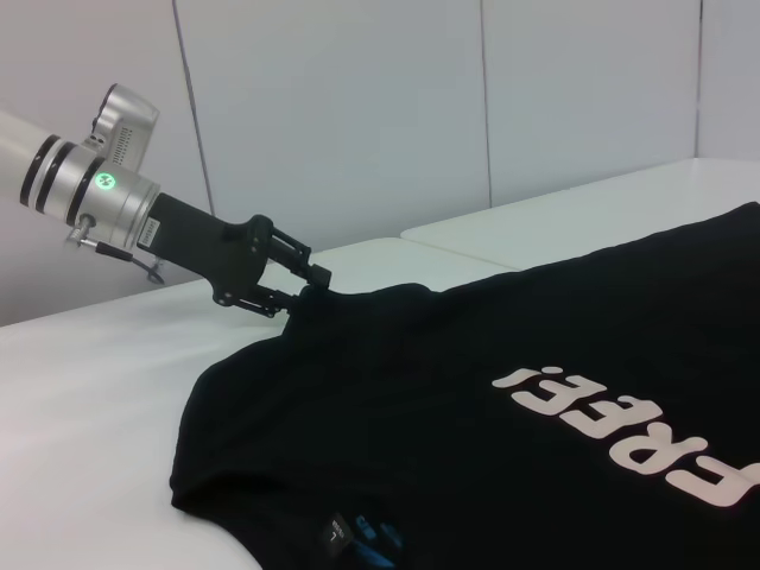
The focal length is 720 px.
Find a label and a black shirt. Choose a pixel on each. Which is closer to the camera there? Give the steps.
Label: at (339, 534), depth ≈ 31.9 cm
Black shirt: at (550, 416), depth ≈ 42.9 cm
Comparison: 31.9 < 42.9
Closer: label
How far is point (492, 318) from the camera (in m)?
0.59
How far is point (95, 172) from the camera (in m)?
0.55
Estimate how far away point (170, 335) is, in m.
0.65
